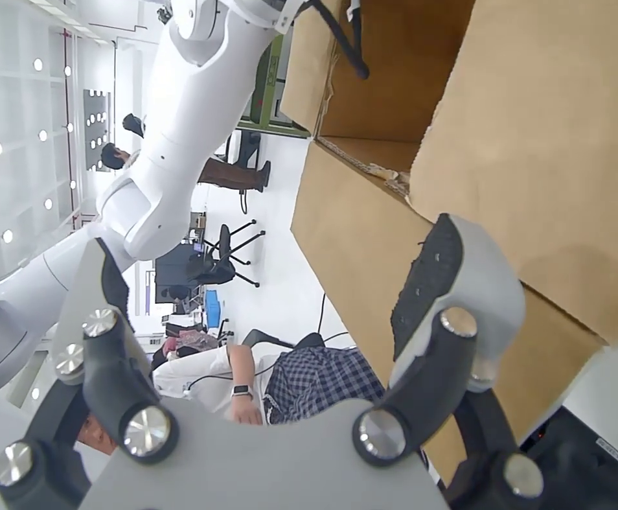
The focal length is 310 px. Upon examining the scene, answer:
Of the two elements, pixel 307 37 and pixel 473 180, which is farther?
pixel 307 37

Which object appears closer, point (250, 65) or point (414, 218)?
point (414, 218)

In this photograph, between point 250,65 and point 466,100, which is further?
point 250,65

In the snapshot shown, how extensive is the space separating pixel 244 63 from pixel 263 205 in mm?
2991

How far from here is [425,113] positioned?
0.375m

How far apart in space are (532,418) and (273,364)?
96.6cm

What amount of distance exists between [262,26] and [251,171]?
2.887 meters

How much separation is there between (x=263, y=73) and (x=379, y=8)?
1.591 m

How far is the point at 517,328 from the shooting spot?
0.083 metres

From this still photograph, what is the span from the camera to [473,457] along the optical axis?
75 millimetres

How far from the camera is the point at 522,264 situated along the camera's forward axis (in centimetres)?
14.3

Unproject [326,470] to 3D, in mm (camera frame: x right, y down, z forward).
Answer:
(3, 37, 55)

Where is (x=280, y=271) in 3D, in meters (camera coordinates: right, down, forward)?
(-0.274, 0.147, 2.786)

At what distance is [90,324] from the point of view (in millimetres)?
78

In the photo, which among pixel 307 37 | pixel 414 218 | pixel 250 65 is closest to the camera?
pixel 414 218

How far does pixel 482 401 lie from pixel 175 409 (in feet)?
0.242

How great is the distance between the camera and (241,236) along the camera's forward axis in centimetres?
365.4

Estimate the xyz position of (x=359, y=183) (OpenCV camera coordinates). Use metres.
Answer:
(0.041, -0.060, 0.257)

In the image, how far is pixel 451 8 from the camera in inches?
12.10

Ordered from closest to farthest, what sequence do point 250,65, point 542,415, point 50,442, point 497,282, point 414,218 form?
point 50,442
point 497,282
point 542,415
point 414,218
point 250,65

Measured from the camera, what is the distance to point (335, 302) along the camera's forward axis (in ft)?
0.988

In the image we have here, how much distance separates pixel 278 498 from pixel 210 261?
11.530ft

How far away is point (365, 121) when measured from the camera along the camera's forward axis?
1.162 feet
